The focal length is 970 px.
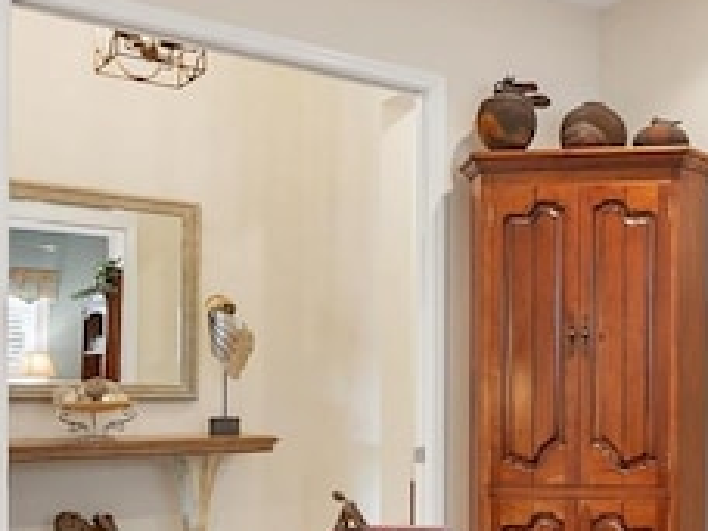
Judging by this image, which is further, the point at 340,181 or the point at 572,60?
the point at 340,181

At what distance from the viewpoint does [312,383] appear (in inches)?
264

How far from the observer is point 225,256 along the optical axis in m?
6.56

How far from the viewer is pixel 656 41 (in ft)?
13.8

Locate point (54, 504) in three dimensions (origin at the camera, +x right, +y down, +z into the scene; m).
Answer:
(-1.64, 1.39, 5.95)

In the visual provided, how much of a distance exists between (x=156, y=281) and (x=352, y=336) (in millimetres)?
1291

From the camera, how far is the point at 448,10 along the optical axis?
166 inches

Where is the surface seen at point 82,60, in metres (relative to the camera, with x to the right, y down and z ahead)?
(-1.46, -1.13, 6.30)

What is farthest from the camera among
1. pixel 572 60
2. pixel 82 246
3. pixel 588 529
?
pixel 82 246

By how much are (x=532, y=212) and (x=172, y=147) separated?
10.6ft

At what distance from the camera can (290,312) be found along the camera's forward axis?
22.0 ft

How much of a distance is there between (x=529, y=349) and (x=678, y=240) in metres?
0.72

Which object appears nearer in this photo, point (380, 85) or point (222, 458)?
point (380, 85)

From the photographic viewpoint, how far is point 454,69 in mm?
4189

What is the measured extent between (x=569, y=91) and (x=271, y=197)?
2.72m

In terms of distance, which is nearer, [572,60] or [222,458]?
[572,60]

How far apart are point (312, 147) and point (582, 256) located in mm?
3407

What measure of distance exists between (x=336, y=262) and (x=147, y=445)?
181cm

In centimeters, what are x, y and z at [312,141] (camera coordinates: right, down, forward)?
(-22, -80, 683)

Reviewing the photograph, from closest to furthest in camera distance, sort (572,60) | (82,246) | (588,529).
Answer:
(588,529)
(572,60)
(82,246)

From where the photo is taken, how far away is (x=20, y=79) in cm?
612

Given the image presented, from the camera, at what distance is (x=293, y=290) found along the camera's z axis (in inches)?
264

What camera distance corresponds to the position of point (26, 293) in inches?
240
